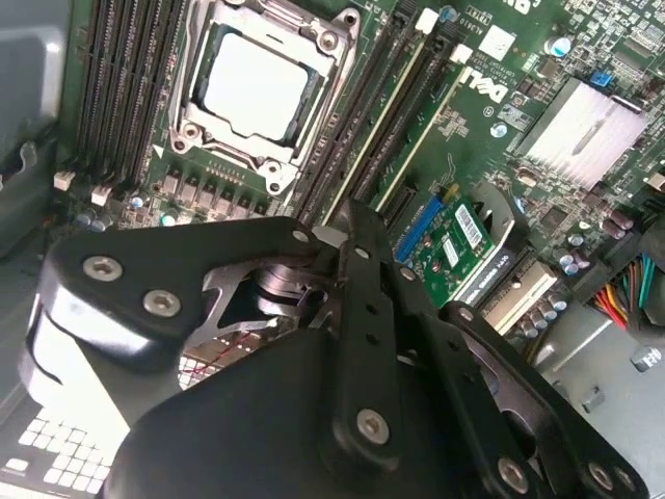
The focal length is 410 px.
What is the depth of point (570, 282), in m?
0.26
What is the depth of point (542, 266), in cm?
25.0
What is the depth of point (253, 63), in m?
0.19
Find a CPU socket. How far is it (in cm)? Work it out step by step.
Position in the image: (264, 70)
Opposite edges: (177, 74), (333, 105)
Apparent size = √((333 - 177)² + (105 - 74)²) = 159 px
Physical size ≈ 7.8 cm
Depth = focal length · physical size / apparent size = 410 · 7.8 / 159 = 20.1 cm
